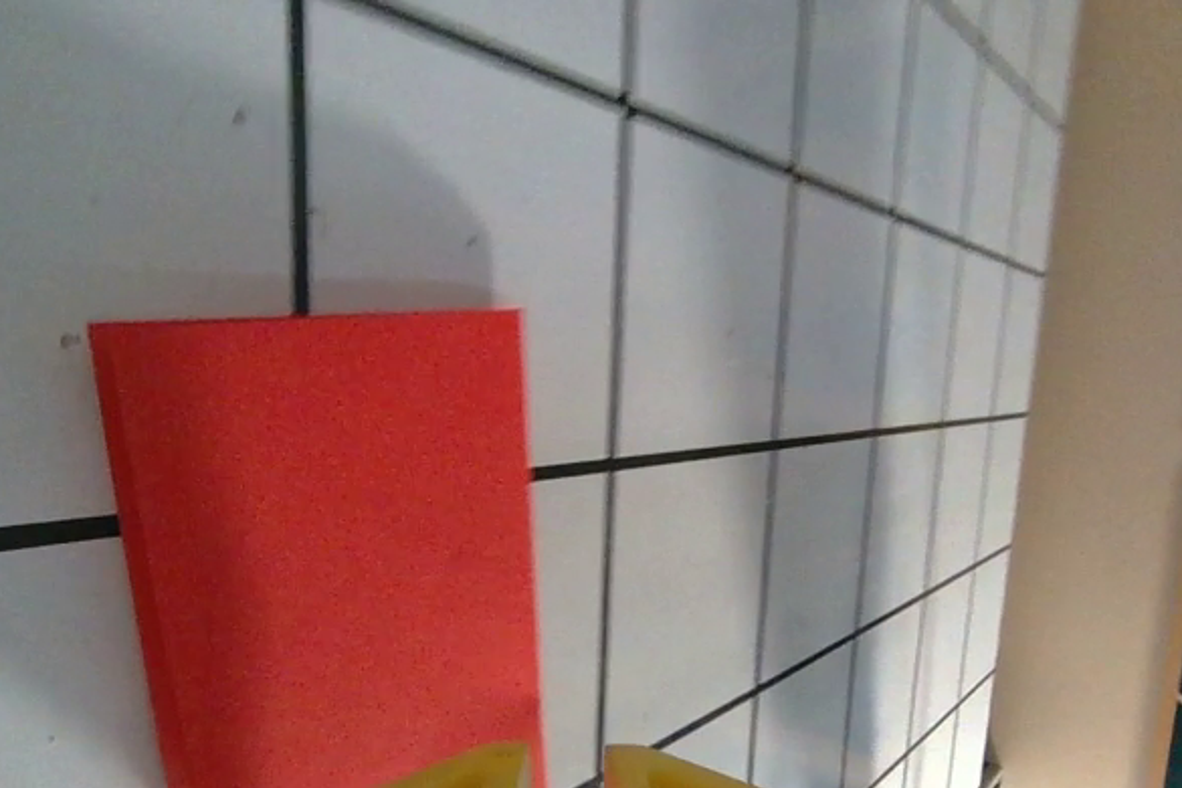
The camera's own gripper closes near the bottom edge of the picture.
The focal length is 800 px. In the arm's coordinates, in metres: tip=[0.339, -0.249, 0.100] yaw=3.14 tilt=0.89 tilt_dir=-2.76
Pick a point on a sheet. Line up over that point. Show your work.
Sheet: pixel (314, 546)
Spot straight below the gripper: (237, 631)
Offset right in the picture ≈ 0.016 m
Offset up in the picture ≈ 0.013 m
Picture right, in the arm's axes = (cos(yaw), sin(yaw)) = (cos(3.14), sin(3.14)) = (-1.000, 0.002)
Picture up, in the arm's axes = (-sin(yaw), cos(yaw)) = (-0.002, -1.000)
Move = offset right × picture right + offset up × picture up = 0.016 × (-1.000, 0.002) + 0.013 × (-0.002, -1.000) = (-0.016, -0.013) m
Goal = tip + move = (0.339, -0.249) + (-0.016, -0.013) = (0.323, -0.262) m
Length of the move = √((-0.016)² + (-0.013)²) = 0.021 m
Lined up to begin with (within 0.02 m)? 0.021 ≥ 0.02, so no
